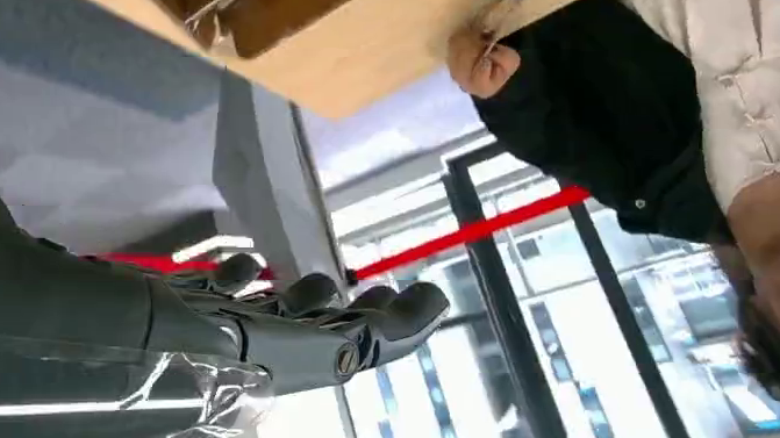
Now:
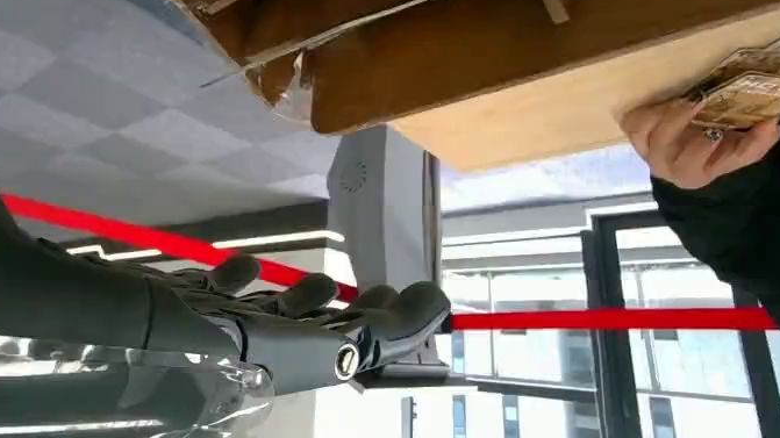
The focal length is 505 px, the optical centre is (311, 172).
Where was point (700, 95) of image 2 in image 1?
[479, 16]
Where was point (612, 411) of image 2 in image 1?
[504, 325]
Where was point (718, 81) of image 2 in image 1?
[487, 4]
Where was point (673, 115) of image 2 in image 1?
[466, 34]
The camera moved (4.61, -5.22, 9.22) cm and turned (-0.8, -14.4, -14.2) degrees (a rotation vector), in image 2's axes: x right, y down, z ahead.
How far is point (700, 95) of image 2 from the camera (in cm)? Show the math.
Same point in image 1: (479, 16)
Lens distortion: small
With the camera's turn undone = (479, 16) rotated by (0.8, 14.4, 14.2) degrees = (678, 56)
Shift in y = 56 − 95 = -39 px
Pixels from centre = 56 − 172 = -116 px
Depth = (focal length × move down − pixels from centre × move ahead) / shift = (505 × (-5.22) − (-116) × 9.22) / (-39) = (-2636.1 − (-1069.52)) / (-39) = -1566.58 / (-39) = 40.2 cm
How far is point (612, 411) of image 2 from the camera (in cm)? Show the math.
Same point in image 1: (504, 325)
Lens distortion: small
With the camera's turn undone = (504, 325) rotated by (0.8, 14.4, 14.2) degrees = (614, 402)
Shift in y = 402 − 411 = -9 px, too small to triangulate
Depth ≈ 278.3 cm
